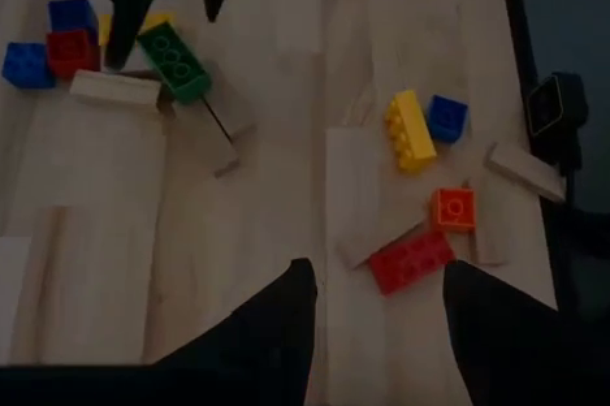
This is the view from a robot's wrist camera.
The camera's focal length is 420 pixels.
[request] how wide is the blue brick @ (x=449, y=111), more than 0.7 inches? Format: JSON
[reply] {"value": true}
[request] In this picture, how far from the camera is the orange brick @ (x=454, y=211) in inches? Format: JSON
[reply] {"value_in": 14}
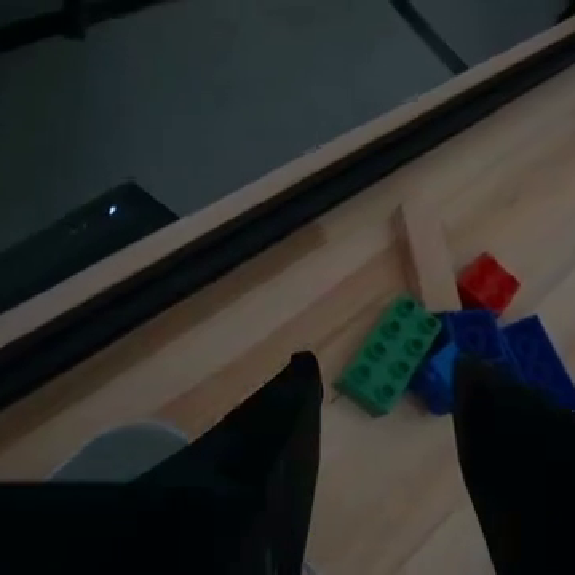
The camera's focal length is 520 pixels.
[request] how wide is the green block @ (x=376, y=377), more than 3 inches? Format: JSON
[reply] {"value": false}
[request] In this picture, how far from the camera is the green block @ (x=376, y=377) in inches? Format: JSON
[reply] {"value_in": 11}
